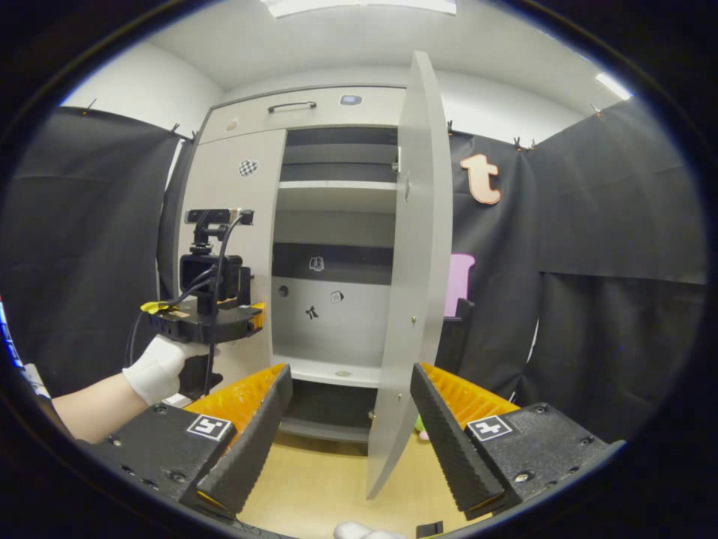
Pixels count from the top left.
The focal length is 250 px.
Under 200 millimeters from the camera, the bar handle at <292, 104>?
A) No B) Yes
A
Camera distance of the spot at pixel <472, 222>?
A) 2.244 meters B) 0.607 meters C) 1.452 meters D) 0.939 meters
D
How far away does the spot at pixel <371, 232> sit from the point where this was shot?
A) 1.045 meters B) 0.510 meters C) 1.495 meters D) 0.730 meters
D
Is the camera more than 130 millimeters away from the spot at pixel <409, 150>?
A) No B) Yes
B
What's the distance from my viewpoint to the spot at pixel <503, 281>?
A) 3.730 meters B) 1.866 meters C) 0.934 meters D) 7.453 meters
C
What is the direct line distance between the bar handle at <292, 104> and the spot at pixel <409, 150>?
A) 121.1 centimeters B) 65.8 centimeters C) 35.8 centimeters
C
